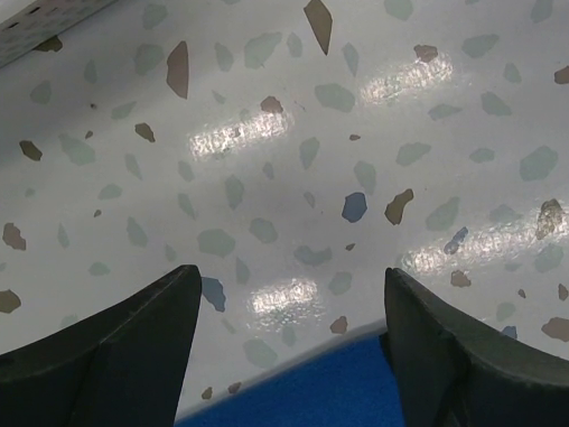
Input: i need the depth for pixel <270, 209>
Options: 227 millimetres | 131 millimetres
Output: 227 millimetres
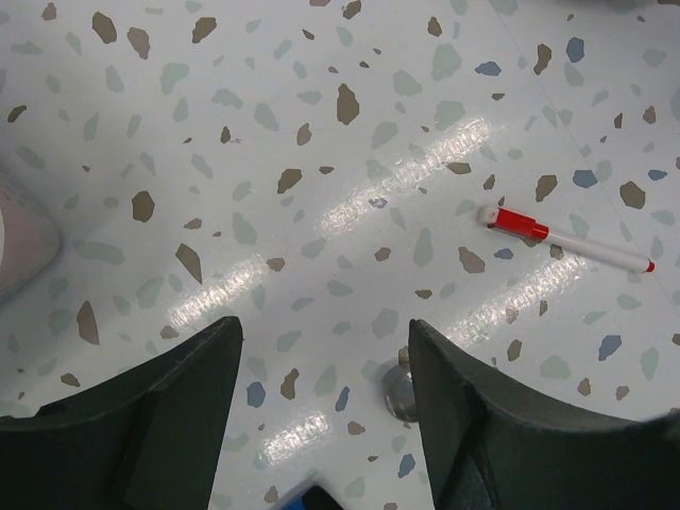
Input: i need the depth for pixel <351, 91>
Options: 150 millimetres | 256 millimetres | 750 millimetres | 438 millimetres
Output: 256 millimetres
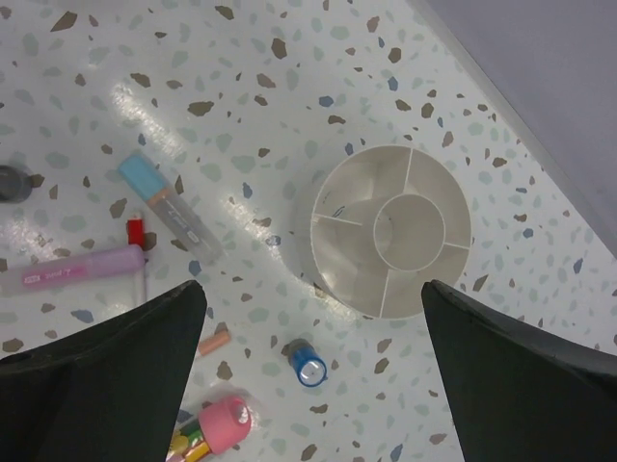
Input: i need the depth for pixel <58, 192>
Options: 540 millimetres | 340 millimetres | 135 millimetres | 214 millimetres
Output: 340 millimetres
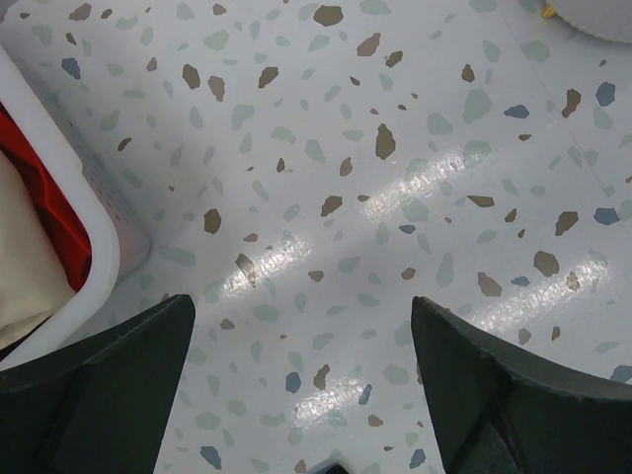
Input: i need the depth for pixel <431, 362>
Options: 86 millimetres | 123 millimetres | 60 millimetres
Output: 123 millimetres
